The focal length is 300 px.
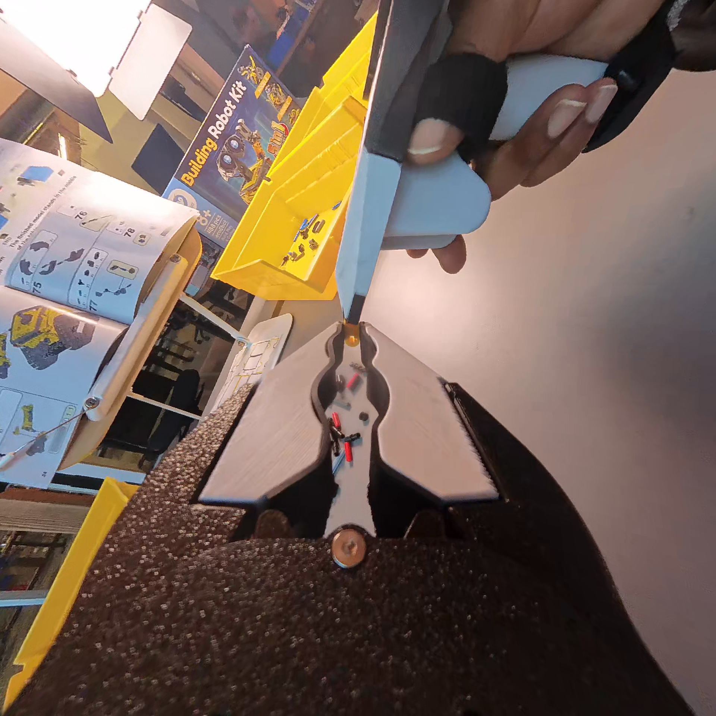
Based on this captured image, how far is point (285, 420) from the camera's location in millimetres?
83

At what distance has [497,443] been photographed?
7.6cm

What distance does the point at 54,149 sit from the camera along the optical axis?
3170 millimetres

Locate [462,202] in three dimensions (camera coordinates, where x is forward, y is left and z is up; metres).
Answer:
(0.126, -0.044, 0.065)

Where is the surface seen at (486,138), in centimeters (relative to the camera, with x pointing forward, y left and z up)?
(11.6, -5.0, 8.4)

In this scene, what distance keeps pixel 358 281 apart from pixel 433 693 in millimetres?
118

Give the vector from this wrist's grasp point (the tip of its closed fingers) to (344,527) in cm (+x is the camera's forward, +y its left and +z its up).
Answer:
(6.4, 1.0, -13.6)

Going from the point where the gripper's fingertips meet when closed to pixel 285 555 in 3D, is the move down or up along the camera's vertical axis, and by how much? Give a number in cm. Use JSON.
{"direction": "down", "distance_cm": 4.8}

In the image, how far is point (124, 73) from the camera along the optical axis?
521 mm

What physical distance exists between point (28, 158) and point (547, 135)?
571 mm

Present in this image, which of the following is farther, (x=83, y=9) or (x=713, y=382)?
(x=83, y=9)

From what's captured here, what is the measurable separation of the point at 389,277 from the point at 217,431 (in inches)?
10.53

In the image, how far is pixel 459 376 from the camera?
20.5 centimetres

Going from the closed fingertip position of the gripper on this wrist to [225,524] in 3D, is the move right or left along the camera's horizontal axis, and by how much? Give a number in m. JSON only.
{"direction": "left", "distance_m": 0.026}

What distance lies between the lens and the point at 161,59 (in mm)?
520

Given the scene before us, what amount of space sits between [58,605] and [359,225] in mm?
600

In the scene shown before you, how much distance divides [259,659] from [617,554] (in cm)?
14.5

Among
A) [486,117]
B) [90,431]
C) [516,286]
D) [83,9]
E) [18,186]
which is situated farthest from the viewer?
[83,9]

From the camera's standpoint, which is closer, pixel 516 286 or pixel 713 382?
pixel 713 382

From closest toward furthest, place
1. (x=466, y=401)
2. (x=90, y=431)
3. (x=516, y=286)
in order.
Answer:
(x=466, y=401) → (x=516, y=286) → (x=90, y=431)

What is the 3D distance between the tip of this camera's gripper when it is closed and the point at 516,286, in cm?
12.2

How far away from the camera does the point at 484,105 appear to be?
108 millimetres

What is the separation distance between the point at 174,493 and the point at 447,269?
164 millimetres

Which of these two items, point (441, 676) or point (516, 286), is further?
point (516, 286)

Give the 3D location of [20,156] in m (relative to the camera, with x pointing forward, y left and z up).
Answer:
(0.372, 0.418, 0.250)

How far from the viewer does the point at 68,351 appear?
310 mm

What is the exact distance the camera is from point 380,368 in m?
0.104
